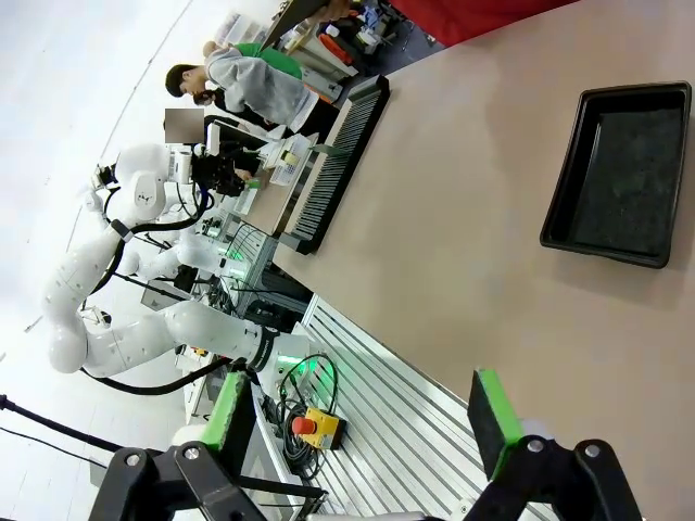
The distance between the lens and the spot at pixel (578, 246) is 304 mm.
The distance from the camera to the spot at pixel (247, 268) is 2142 mm.
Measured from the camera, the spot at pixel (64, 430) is 472 mm away.
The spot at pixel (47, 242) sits 4175 mm from the camera.
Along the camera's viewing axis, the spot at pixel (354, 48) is 3984 mm out.
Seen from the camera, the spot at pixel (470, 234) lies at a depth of 483 mm.
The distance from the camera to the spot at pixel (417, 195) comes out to 627 mm.
